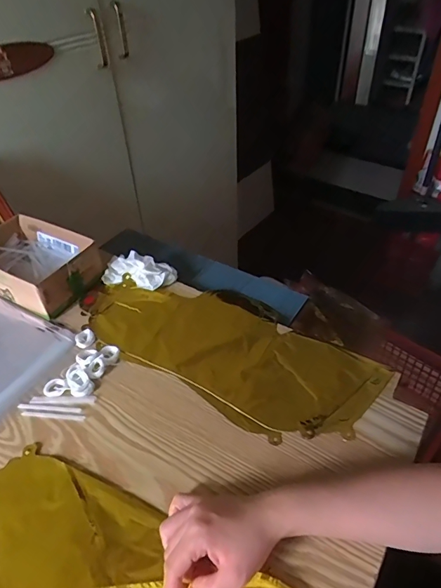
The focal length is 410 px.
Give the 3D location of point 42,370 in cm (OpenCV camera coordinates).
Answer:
(-24.0, 10.3, 55.1)

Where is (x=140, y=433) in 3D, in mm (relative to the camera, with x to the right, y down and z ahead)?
(-94, 164, 479)

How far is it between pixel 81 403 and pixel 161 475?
14.2 cm

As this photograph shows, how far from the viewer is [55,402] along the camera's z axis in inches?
20.06

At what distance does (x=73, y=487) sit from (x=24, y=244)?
45.8 centimetres

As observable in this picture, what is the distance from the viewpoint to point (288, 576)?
367mm

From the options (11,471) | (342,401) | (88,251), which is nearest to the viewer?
(11,471)

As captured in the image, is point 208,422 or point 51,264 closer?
point 208,422

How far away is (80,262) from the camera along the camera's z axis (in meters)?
0.649

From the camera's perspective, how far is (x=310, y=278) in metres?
1.033

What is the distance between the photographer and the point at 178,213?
1.577m

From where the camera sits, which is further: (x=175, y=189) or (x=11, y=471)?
(x=175, y=189)

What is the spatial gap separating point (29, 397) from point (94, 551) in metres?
0.215

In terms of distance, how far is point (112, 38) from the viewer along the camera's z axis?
906 mm

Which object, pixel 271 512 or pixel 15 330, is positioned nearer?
pixel 271 512

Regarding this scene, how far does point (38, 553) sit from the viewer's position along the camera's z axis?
1.272 ft

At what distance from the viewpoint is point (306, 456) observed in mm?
451

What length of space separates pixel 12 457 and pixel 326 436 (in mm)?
355

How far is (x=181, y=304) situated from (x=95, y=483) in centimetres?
27.8

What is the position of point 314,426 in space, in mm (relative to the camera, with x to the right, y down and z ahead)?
(109, 155, 474)

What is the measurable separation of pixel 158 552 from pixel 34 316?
39.2 cm

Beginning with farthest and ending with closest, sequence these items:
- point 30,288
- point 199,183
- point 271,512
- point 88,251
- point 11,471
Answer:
point 199,183
point 88,251
point 30,288
point 11,471
point 271,512

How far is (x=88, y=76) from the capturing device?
90.1 centimetres
